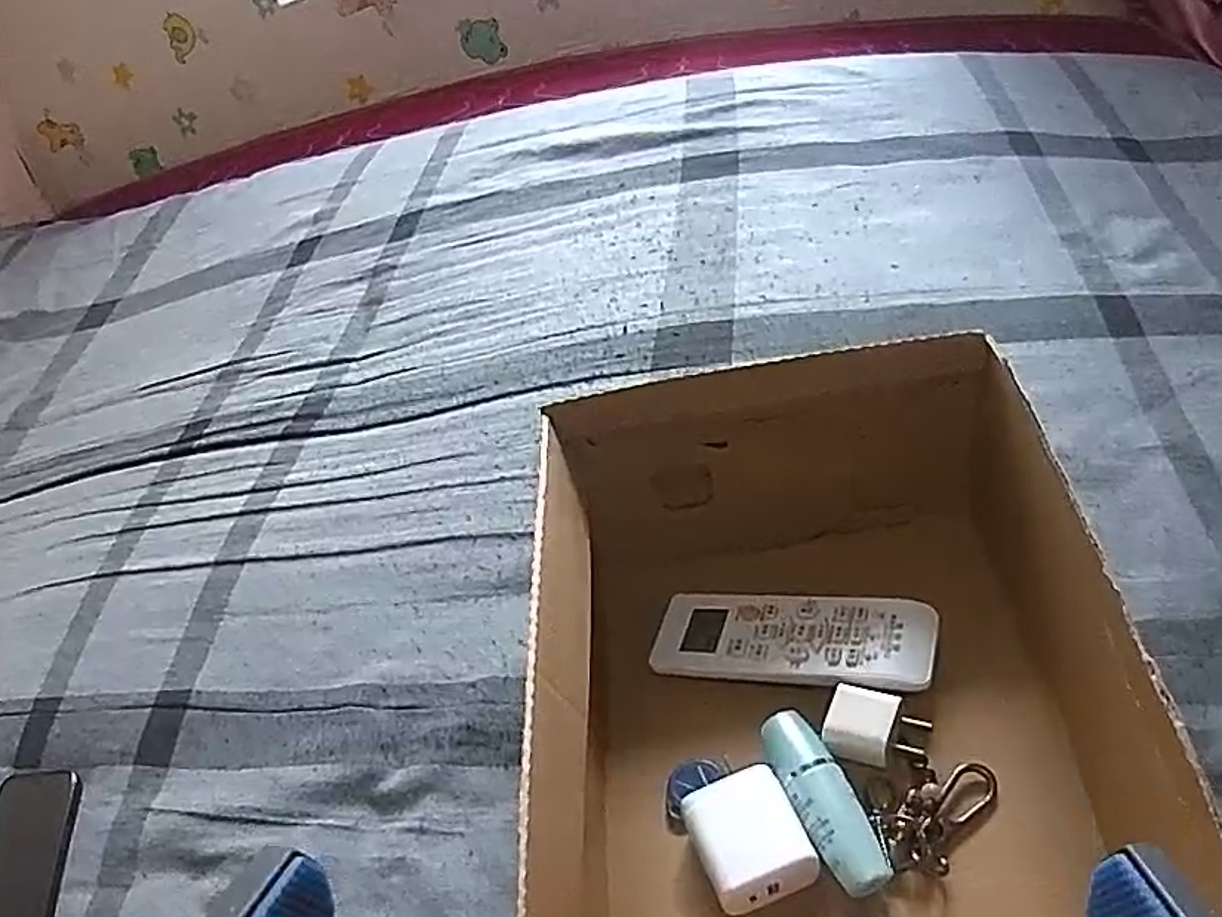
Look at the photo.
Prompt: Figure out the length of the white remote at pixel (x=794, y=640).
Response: Roughly 13.7 cm at its longest.

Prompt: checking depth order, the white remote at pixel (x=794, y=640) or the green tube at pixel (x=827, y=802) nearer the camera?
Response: The nearer one is the green tube.

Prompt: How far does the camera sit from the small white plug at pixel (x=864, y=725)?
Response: 38.1 cm.

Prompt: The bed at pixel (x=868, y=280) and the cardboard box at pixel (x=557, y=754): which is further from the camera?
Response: The bed.

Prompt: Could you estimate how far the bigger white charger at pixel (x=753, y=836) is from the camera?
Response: Roughly 35.7 cm from the viewpoint.

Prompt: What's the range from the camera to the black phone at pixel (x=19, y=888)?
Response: About 39.8 cm from the camera.

